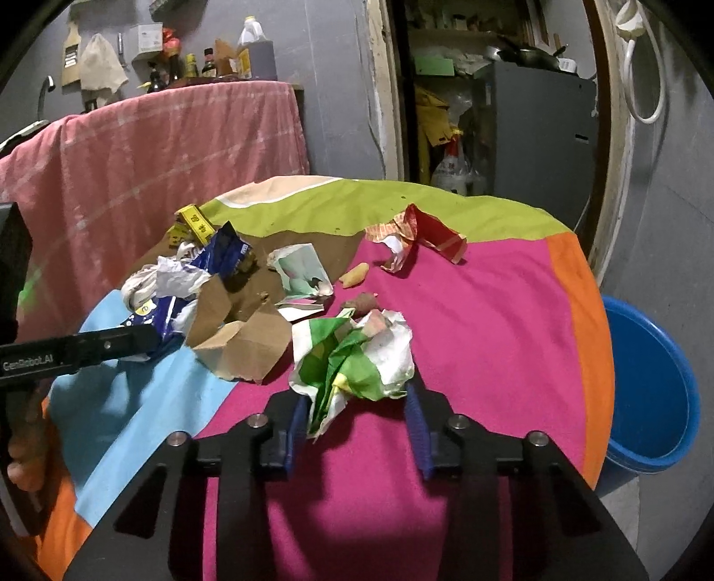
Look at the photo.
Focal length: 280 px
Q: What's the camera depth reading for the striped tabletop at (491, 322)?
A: 14.3 centimeters
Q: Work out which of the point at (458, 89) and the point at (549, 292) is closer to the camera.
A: the point at (549, 292)
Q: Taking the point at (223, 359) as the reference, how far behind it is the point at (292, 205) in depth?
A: 22.3 centimeters
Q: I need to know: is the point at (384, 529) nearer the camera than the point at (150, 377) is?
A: yep
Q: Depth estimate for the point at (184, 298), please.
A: 16.1 centimeters
